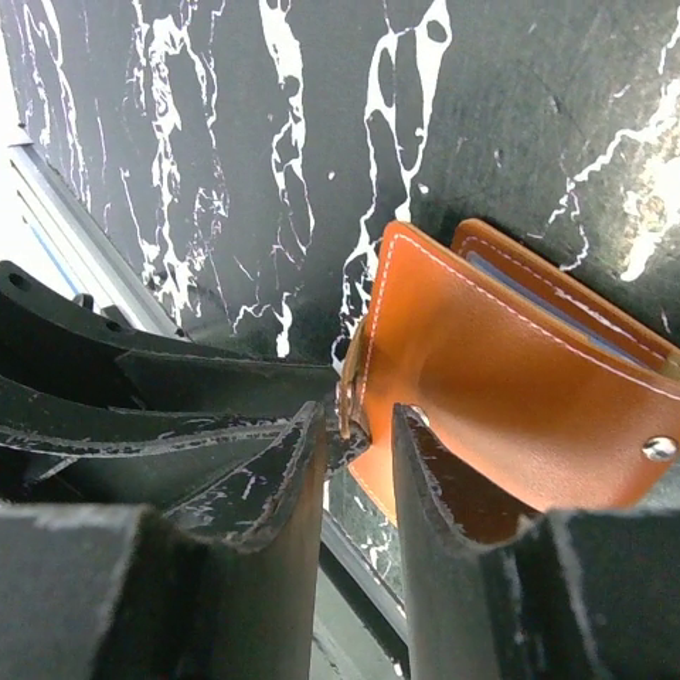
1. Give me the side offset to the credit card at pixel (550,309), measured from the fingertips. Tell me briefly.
Roughly 0.044 meters to the right.
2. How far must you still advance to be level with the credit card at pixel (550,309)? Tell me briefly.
Roughly 0.007 meters ahead of the tips.
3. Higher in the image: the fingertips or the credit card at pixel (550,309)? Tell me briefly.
In the image, the credit card at pixel (550,309) appears higher than the fingertips.
